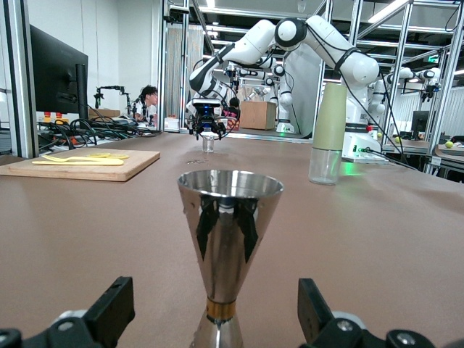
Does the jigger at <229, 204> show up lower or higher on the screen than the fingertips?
Higher.

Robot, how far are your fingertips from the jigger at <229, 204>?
7 centimetres.

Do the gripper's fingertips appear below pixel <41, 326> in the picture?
No.

